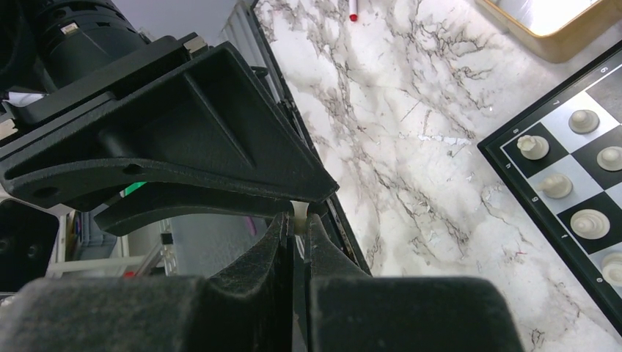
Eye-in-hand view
Query: Q: distance between point [304, 21] and point [224, 114] in millimeters?
Result: 399
Query: Q: distance between point [600, 19] and point [274, 331] in millimeters?
Result: 282
Query: Q: distance between point [243, 177] and point [460, 114] in millimeters?
Result: 243
Query: From the camera's viewpoint, is point [304, 21] closer in than point [224, 114]?
Result: no
Query: What is the distance between the camera and point [460, 114] in millimeters?
Result: 300
